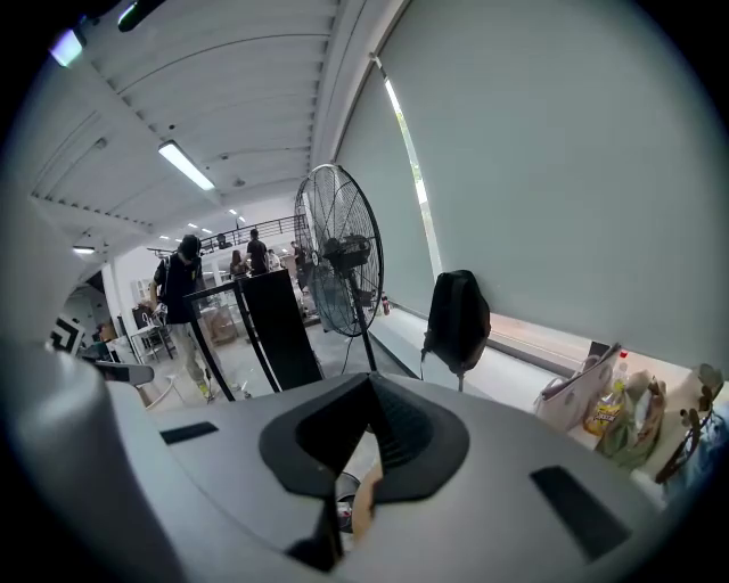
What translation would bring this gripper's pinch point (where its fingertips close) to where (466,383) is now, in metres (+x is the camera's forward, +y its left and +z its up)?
(0.563, -0.448, -0.367)

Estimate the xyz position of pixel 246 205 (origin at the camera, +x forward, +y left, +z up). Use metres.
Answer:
(2.769, 2.403, 1.675)

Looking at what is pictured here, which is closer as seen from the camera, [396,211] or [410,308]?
[396,211]

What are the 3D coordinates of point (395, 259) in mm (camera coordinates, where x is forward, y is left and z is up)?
(1409, -221, 264)

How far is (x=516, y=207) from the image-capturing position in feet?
1.574

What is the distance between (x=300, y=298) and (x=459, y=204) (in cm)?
292.3

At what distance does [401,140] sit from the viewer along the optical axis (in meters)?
0.888

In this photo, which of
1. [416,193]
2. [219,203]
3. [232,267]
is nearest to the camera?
[416,193]

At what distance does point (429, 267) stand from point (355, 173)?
4.457 feet

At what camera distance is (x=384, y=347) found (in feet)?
5.577

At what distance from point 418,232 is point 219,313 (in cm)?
361.5

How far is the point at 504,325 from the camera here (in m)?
0.765

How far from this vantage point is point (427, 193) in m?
0.879

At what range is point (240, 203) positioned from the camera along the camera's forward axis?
266.2 centimetres

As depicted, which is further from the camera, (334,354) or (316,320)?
(316,320)

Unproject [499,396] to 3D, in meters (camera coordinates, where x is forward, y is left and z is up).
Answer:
(0.522, -0.515, -0.420)

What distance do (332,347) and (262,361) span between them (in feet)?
3.281

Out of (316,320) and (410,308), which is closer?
(410,308)

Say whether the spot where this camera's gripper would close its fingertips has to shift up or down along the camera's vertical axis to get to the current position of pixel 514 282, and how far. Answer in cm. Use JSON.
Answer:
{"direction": "up", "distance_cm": 8.5}

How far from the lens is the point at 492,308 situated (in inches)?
28.08

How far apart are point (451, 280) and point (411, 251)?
503 millimetres

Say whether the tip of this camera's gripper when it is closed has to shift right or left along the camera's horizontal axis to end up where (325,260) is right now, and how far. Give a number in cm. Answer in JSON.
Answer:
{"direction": "left", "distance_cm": 20.2}

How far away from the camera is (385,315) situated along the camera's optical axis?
65.87 inches

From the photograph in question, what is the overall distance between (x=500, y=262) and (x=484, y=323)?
0.272 m

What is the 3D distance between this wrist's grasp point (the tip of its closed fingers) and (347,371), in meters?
1.579

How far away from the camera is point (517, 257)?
0.539 m

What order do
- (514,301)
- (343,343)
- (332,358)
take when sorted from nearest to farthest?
(514,301) < (332,358) < (343,343)
